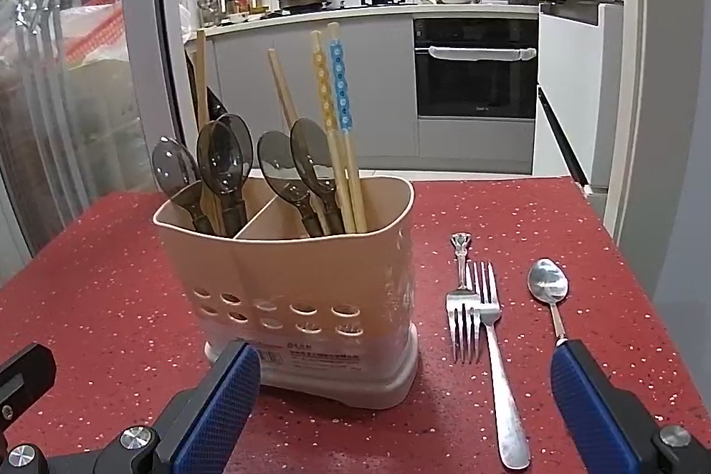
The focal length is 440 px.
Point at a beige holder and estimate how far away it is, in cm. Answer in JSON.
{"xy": [325, 310], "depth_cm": 23.7}
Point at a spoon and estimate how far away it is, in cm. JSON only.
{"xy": [548, 284], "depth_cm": 35.7}
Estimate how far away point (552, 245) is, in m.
0.434
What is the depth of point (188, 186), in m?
0.271
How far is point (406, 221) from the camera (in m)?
0.227
